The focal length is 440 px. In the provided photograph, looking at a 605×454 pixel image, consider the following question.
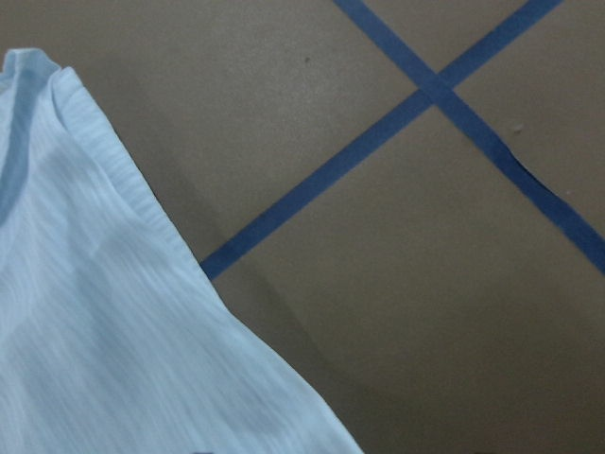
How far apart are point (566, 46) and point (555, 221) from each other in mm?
78

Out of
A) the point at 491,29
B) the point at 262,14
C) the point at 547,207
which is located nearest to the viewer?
the point at 547,207

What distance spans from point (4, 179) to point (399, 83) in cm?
19.6

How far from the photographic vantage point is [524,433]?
6.35 inches

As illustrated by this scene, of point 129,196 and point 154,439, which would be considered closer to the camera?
point 154,439

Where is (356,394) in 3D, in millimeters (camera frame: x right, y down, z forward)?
(21, 67, 174)

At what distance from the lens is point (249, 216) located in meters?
0.199

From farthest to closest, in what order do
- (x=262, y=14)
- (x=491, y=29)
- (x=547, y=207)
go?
(x=262, y=14) → (x=491, y=29) → (x=547, y=207)

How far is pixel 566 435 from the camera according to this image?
0.159 meters

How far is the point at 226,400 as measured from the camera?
0.569 feet

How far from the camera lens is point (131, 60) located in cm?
22.8

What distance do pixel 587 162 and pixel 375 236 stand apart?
9.0 cm

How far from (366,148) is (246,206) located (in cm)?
6.0

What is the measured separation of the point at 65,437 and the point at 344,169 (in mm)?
165

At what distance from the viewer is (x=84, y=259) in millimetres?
195

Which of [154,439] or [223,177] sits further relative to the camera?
[223,177]

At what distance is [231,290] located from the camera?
193mm

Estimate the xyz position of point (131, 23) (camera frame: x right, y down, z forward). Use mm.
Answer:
(-92, -108, 233)

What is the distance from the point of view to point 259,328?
0.187 metres

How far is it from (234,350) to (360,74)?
13.5cm

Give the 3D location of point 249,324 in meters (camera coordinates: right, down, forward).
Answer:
(-0.023, 0.043, 0.188)

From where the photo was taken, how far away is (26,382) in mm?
190

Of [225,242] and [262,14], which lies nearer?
[225,242]
